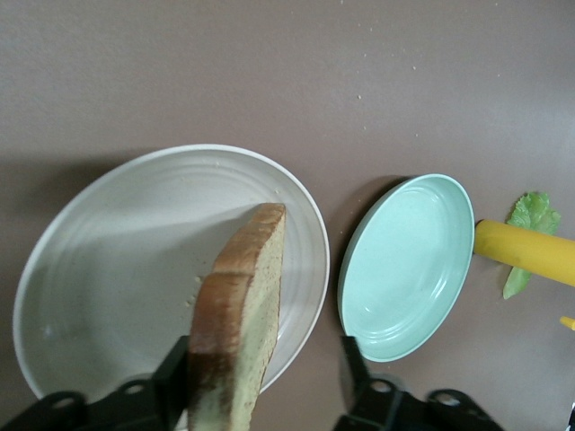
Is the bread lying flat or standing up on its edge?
The bread is standing up on its edge.
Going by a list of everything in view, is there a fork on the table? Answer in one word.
No
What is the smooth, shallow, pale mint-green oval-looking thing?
A small plate
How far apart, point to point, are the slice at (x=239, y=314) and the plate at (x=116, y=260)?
0.123 m
